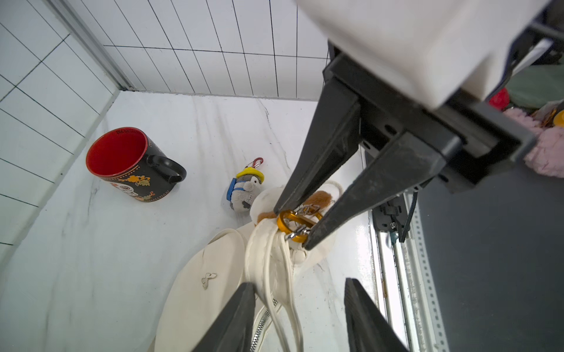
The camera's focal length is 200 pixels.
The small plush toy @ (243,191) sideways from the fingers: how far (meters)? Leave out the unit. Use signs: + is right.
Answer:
-0.092
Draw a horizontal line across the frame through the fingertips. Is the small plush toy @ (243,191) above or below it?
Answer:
above
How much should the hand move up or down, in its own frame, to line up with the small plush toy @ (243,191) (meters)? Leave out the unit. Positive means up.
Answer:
-0.106
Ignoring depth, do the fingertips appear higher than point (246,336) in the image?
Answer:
yes
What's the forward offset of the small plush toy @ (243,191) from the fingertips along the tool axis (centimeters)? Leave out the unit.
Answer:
26.4
